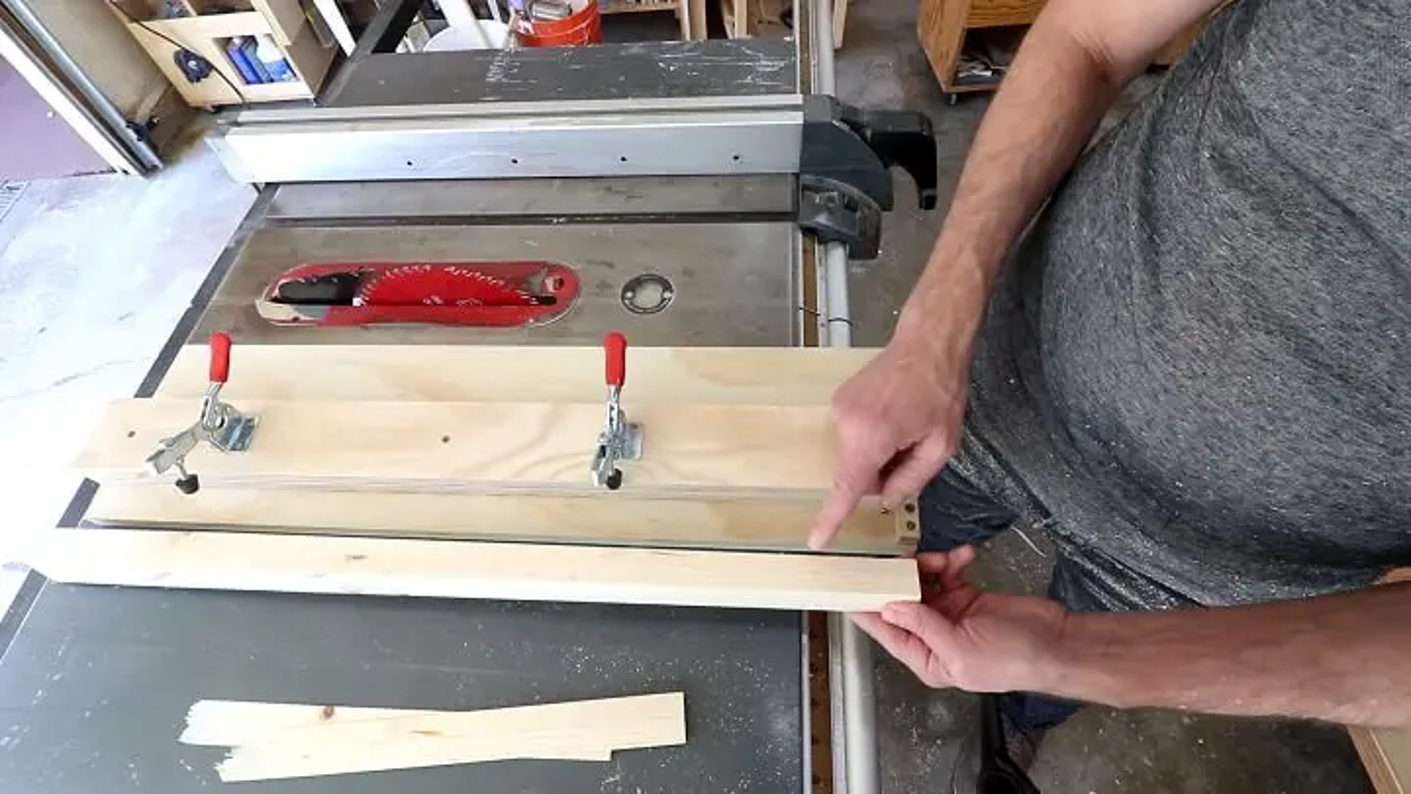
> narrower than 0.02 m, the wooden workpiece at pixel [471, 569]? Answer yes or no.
no
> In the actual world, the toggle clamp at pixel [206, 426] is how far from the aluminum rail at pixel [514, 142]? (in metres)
0.516 m
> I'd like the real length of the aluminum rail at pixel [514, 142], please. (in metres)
0.722 m
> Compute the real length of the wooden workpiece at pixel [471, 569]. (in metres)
0.770 m
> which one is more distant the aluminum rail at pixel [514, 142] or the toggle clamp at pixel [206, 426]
the aluminum rail
